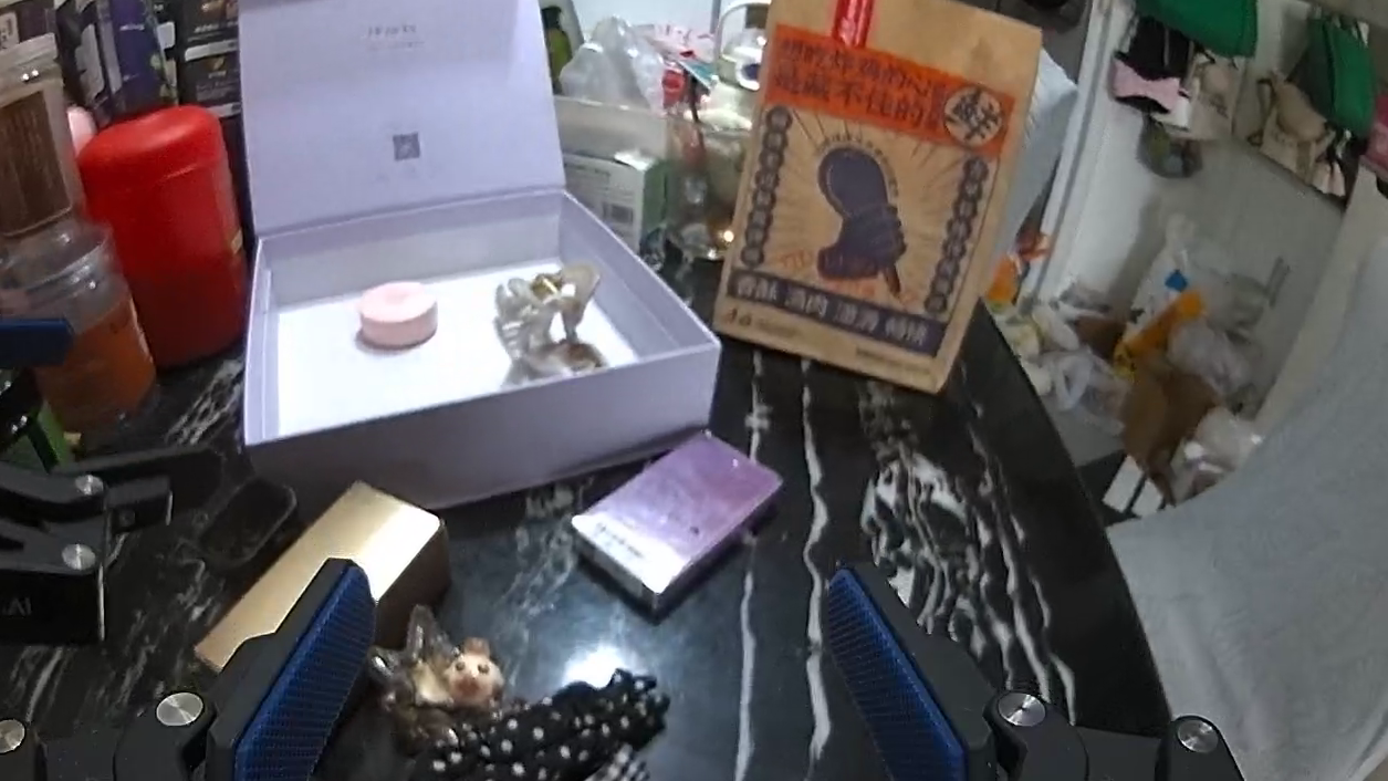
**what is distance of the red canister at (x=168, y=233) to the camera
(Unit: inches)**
13.3 inches

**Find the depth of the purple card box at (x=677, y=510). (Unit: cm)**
29.2 centimeters

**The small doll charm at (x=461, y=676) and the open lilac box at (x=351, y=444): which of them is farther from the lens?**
The open lilac box

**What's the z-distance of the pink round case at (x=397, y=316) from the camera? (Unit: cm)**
39.8 centimeters

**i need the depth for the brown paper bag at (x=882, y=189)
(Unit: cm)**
34.8 centimeters

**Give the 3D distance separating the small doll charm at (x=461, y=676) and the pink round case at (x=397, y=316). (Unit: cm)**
25.1 centimeters

